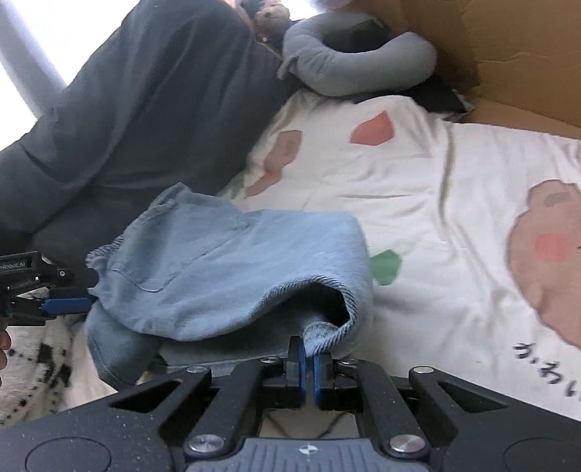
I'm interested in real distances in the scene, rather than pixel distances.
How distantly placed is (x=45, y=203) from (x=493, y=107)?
894 millimetres

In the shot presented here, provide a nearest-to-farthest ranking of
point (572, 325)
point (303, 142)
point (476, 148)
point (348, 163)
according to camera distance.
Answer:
1. point (572, 325)
2. point (476, 148)
3. point (348, 163)
4. point (303, 142)

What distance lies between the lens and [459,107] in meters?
0.54

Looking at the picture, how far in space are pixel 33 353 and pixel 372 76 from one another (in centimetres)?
75.8

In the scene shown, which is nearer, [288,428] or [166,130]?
[288,428]

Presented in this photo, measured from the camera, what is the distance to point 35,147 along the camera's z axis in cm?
53.0

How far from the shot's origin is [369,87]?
0.56 meters

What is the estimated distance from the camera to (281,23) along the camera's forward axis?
0.68 m

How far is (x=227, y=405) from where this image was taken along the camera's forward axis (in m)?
0.07

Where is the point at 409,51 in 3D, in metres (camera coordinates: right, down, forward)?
(0.214, -0.347, 0.536)

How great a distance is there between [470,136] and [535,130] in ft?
0.41

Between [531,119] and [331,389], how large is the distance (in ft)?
1.95

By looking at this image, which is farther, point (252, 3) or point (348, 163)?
point (252, 3)

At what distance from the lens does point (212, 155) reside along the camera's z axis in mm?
651

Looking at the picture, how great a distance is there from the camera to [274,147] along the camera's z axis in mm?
638

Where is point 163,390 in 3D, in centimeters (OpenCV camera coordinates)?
(-3.4, 4.0, 7.8)

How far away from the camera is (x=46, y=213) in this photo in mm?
558

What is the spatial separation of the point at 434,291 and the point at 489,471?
0.29 metres

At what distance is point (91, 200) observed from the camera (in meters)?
0.60

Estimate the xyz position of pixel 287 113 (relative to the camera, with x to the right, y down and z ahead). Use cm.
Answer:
(-0.8, -24.8, 65.6)

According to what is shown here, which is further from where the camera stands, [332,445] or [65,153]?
[65,153]

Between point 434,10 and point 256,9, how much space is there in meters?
0.40

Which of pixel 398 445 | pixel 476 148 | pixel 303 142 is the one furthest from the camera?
pixel 303 142
